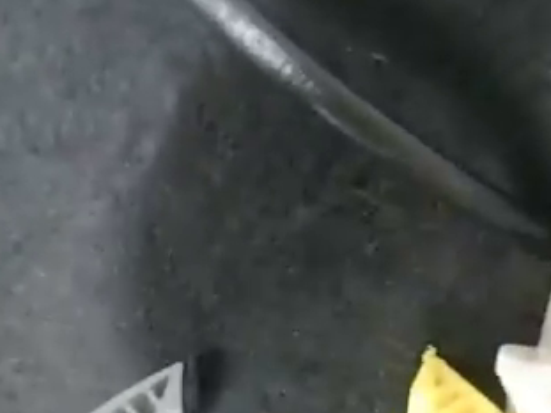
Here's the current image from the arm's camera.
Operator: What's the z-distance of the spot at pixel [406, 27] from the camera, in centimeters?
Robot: 11.2cm.
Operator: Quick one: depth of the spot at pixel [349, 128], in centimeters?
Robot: 11.4cm.
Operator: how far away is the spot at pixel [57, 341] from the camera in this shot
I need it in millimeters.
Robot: 137mm.
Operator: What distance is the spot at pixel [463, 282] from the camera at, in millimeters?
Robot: 117mm.
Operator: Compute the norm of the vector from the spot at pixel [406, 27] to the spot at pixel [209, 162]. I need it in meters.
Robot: 0.034m.
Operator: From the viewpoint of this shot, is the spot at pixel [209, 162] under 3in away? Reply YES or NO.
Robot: NO.
